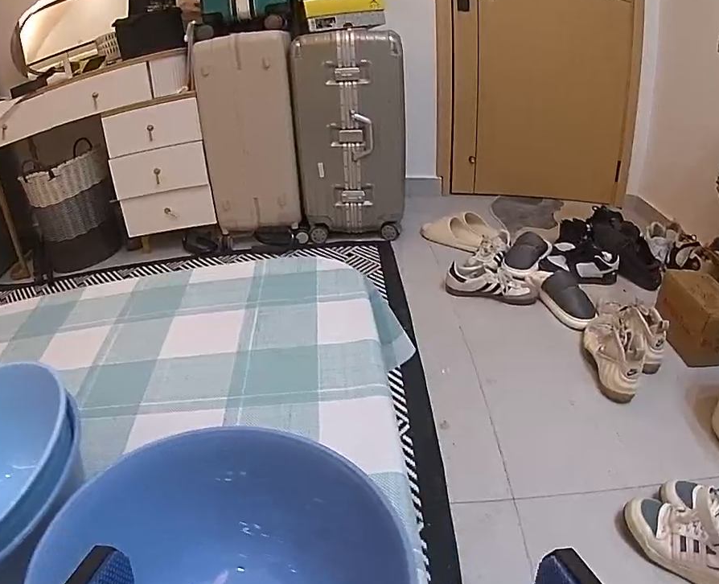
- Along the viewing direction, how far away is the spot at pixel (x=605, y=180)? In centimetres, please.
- About 255.9 centimetres.
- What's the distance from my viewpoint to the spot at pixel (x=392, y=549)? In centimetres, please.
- I'd say 19.9 centimetres.
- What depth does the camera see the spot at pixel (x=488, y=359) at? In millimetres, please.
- Approximately 1285 millimetres.
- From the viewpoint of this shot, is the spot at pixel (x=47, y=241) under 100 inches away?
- yes
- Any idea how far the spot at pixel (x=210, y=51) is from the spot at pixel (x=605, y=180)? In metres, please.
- approx 2.153 metres
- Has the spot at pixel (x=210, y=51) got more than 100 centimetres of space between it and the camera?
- yes
